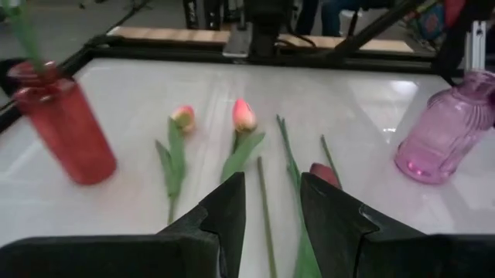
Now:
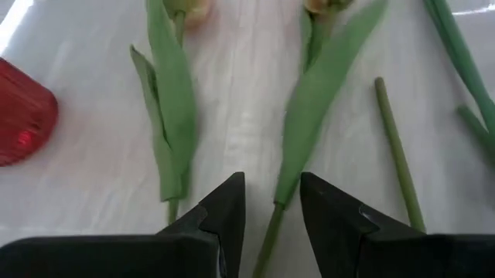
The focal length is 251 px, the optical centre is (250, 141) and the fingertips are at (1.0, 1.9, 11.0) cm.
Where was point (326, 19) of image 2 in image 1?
[243, 135]
